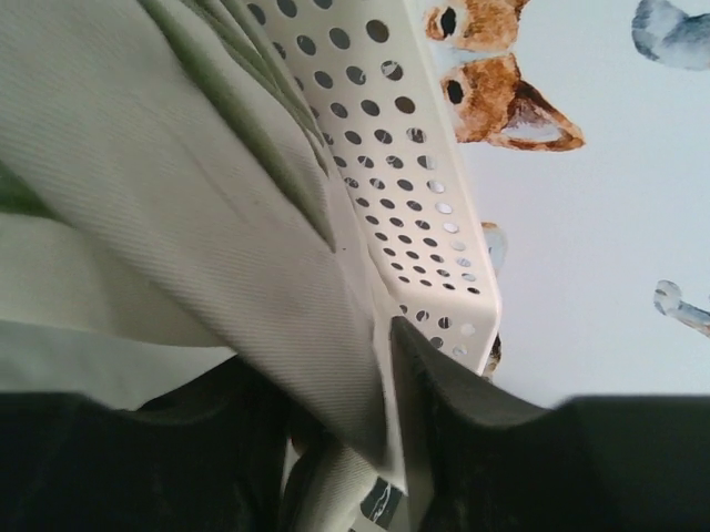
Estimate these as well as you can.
proximity winner the point at (212, 387) vs the point at (580, 136): the point at (212, 387)
the point at (409, 233) to the point at (545, 106) straight line: 0.16 m
the point at (409, 233) camera depth: 0.21 m
